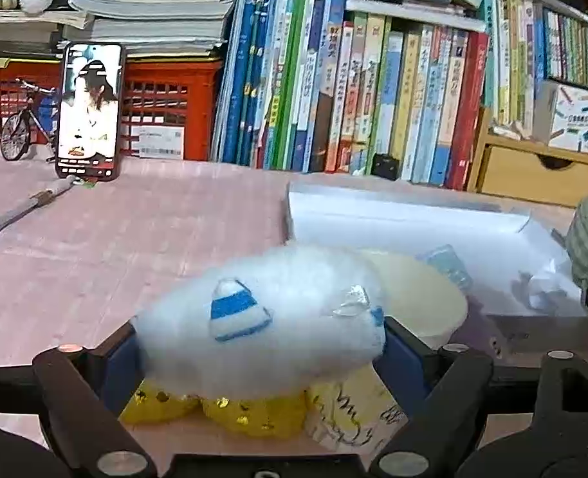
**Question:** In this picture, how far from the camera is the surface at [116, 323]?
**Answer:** 29.4cm.

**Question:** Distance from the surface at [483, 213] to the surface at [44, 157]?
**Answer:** 53.7cm.

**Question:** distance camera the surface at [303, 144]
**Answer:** 63.4cm.

